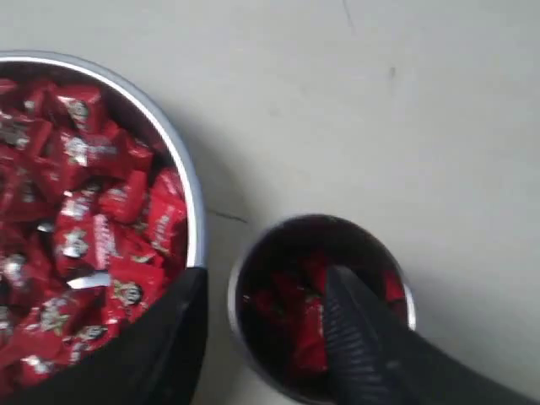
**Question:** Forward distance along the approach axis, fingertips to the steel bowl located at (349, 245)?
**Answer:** Approximately 51 mm.

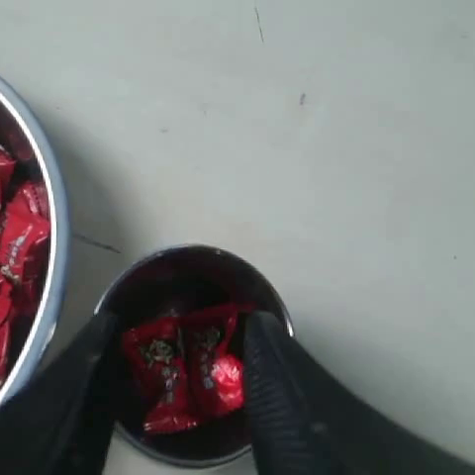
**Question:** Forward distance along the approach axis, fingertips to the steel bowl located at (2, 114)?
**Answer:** Approximately 135 mm.

